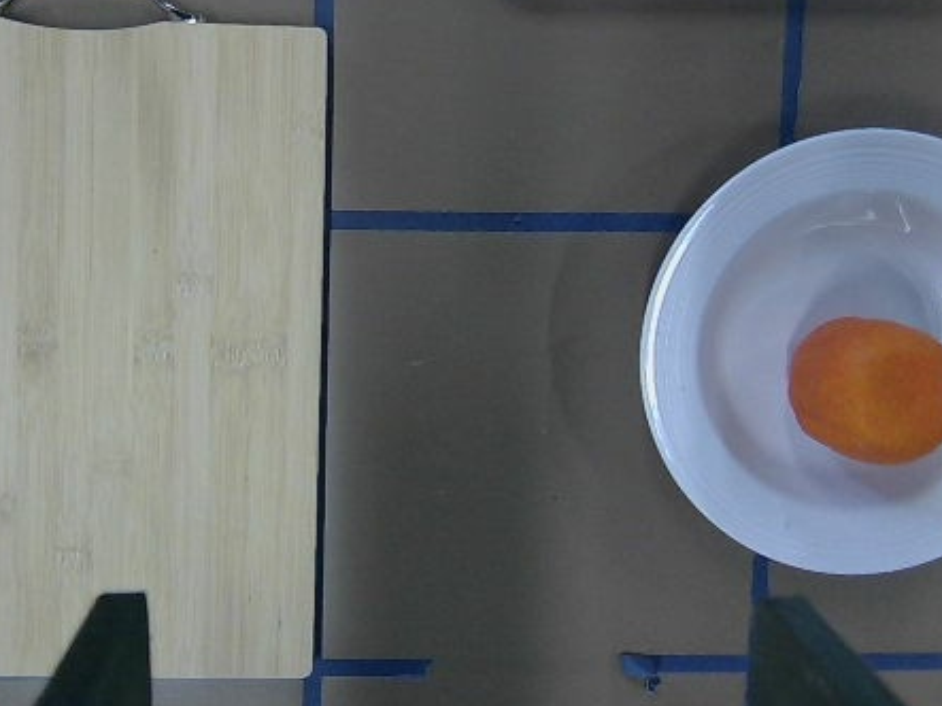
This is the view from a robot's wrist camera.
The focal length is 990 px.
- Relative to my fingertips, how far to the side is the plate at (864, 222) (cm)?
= 24 to the right
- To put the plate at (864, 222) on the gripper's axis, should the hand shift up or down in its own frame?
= up
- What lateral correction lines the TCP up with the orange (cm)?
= 23 to the right
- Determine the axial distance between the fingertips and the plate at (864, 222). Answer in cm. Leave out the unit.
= 35
